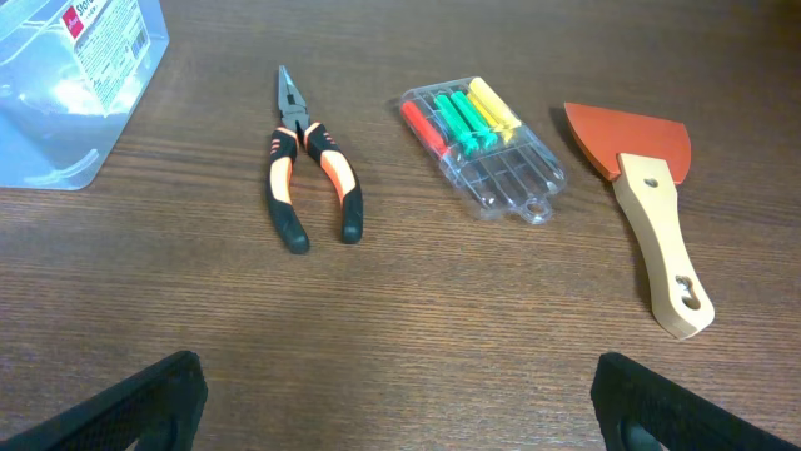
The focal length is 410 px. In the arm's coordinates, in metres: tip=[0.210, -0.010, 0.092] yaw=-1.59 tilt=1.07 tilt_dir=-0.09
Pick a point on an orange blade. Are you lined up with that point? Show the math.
Orange blade: pixel (613, 132)
Where the gripper would land if lowered vertically: (369, 442)
Error right in the picture: about 0.174 m
Error up in the picture: about 0.208 m
Picture right, in the arm's axes = (cos(yaw), sin(yaw)) = (cos(-1.59), sin(-1.59)) = (-0.019, -1.000)
Picture up, in the arm's axes = (-sin(yaw), cos(yaw)) = (1.000, -0.019)
Move = error right * picture right + error up * picture up = 0.174 * (-0.019, -1.000) + 0.208 * (1.000, -0.019) = (0.205, -0.178) m
Target = tip + move = (0.210, -0.010) + (0.205, -0.178) = (0.415, -0.188) m
Length of the move = sqrt(0.205^2 + (-0.178)^2) = 0.271 m
Lined up (within 0.02 m)? 0.271 >= 0.02, so no
